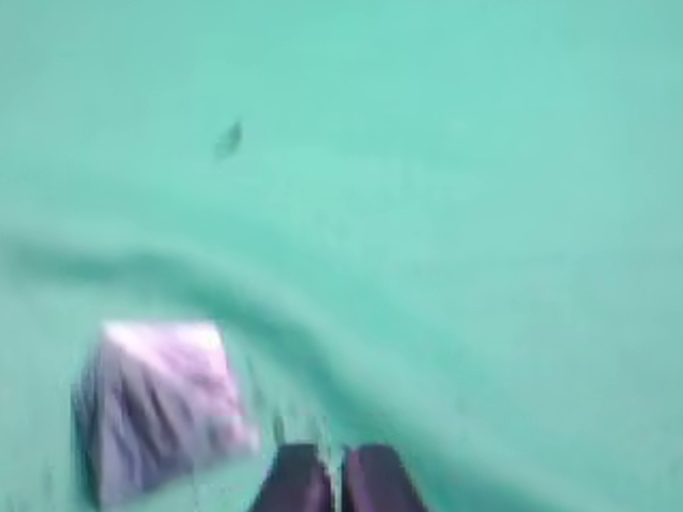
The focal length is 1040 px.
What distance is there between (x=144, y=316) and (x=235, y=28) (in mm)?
184

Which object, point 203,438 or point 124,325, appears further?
point 124,325

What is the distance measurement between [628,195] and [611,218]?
0.043 ft

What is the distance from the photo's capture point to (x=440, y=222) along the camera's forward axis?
16.52 inches

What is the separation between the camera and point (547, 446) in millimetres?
348

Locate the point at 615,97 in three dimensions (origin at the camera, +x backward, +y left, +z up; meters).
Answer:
(-0.444, -0.117, 0.068)

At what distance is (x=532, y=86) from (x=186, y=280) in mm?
173

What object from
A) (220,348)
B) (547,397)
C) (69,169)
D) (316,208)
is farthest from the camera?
(69,169)

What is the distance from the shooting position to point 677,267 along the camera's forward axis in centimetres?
38.2

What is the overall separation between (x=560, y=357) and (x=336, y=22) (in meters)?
0.228

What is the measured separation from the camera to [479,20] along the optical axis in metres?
0.495

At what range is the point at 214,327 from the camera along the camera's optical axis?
0.409 m

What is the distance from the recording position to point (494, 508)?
0.338m

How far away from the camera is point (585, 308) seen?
38.0cm

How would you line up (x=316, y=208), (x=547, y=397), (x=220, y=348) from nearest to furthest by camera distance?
(x=547, y=397) → (x=220, y=348) → (x=316, y=208)

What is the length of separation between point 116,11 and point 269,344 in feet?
0.848

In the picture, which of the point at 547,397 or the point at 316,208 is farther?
the point at 316,208

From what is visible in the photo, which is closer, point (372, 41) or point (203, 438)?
point (203, 438)

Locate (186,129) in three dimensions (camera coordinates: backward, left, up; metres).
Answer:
(-0.492, 0.073, 0.060)

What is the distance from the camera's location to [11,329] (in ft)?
1.413

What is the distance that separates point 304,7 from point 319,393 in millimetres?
236

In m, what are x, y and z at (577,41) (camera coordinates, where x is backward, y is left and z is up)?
(-0.471, -0.107, 0.097)

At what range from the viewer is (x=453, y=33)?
0.494 m
